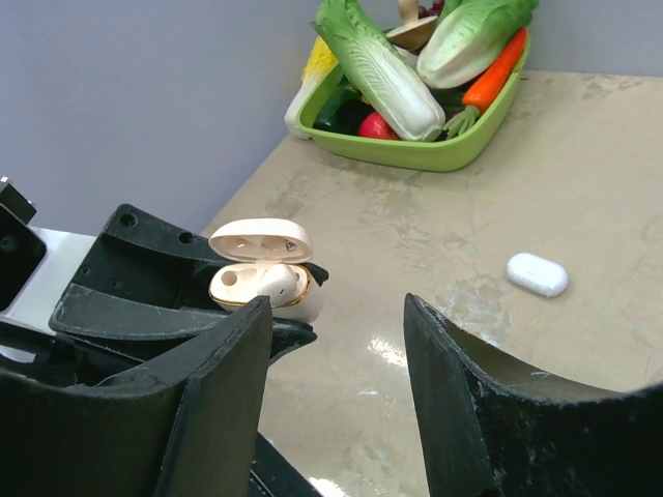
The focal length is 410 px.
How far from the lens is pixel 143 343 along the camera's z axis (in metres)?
0.19

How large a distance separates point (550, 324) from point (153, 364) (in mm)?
448

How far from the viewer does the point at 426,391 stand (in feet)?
0.35

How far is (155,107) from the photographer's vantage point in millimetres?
682

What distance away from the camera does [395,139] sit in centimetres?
62.9

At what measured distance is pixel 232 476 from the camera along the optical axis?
0.10 meters

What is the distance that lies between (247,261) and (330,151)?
23.03 inches

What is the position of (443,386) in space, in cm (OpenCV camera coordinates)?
(2.3, 2.9, 8.9)

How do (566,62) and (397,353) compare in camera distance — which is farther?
(566,62)

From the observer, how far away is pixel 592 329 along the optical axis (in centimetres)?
42.0

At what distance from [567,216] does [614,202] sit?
0.06 meters

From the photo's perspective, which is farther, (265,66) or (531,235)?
(265,66)

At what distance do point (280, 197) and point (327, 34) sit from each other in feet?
0.93

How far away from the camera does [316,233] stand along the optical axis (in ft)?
2.17

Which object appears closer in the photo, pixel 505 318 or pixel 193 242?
pixel 193 242

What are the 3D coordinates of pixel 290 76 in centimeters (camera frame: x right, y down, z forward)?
(-10.3, -37.4, 85.0)

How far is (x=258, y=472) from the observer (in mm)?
480
